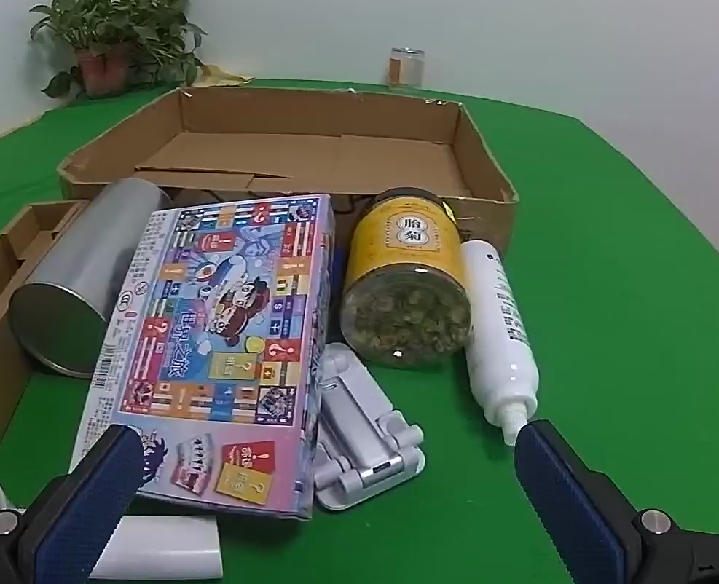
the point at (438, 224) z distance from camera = 0.333 m
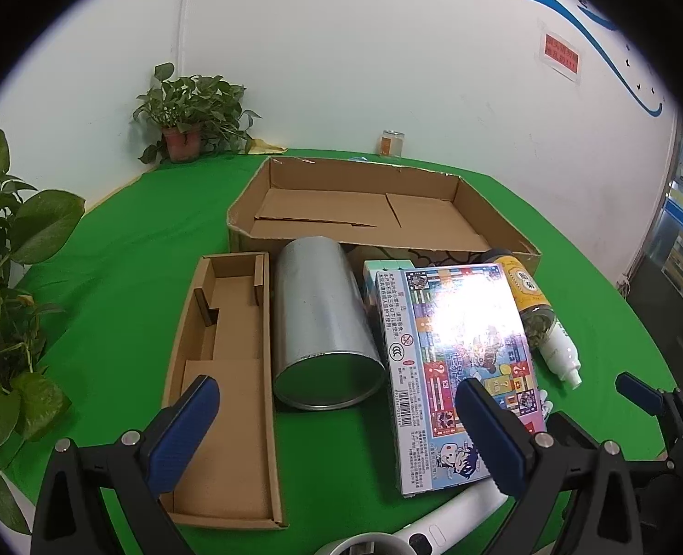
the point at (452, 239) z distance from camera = 0.486 m
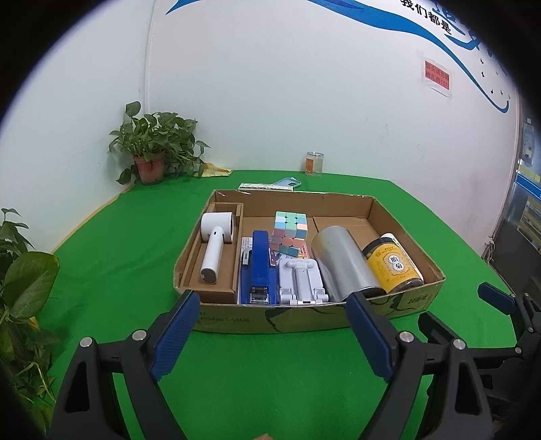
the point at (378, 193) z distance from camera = 0.849 m
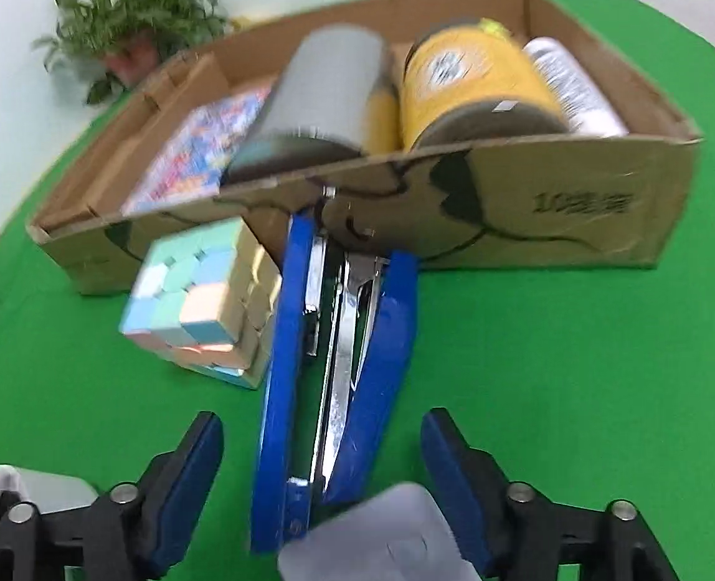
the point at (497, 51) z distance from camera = 0.154 m
